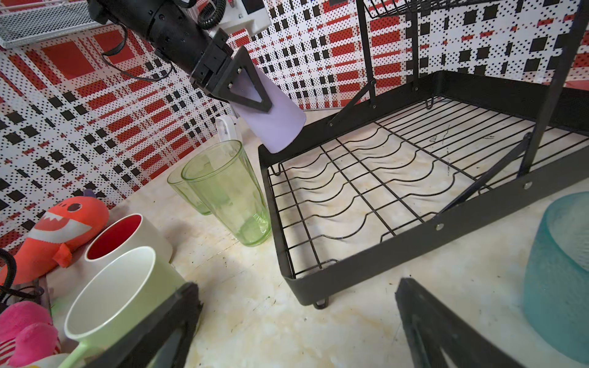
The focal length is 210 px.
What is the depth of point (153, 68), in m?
0.687
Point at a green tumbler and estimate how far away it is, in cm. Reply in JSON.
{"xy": [219, 175], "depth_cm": 23.7}
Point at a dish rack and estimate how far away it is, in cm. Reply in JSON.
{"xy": [432, 159], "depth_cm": 32.8}
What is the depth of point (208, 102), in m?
0.847
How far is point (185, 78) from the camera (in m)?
0.766
